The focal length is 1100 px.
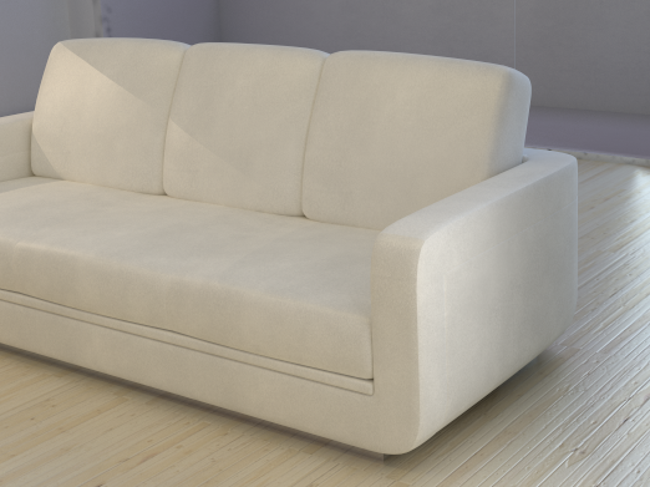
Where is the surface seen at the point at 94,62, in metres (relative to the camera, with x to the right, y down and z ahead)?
(-0.79, -0.62, 3.83)

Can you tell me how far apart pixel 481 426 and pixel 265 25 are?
5.71m

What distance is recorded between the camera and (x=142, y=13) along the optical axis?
25.2 ft

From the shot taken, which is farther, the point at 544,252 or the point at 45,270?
the point at 45,270

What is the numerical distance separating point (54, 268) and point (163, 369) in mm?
449

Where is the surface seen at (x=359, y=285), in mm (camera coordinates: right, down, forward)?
(84, 101, 2675)

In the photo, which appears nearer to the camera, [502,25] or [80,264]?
[80,264]

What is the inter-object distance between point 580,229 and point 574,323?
1.02 metres

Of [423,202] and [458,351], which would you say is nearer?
[458,351]

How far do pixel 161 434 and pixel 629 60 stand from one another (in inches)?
132

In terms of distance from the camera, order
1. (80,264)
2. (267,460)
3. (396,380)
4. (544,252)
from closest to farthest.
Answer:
(396,380) → (267,460) → (544,252) → (80,264)

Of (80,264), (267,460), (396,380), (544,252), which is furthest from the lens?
(80,264)

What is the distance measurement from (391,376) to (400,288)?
0.71 feet

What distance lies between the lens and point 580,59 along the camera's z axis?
17.7ft

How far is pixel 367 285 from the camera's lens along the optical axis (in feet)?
8.77

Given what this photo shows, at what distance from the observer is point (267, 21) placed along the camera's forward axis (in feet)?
26.3

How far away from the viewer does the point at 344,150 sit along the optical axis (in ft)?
10.4

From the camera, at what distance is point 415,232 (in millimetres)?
2437

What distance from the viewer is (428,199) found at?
2.99 metres

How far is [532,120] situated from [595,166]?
18.9 inches

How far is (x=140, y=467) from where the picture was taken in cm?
268

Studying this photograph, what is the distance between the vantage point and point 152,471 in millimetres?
2658

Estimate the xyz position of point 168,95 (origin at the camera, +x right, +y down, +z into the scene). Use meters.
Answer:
(-0.51, -0.49, 3.64)
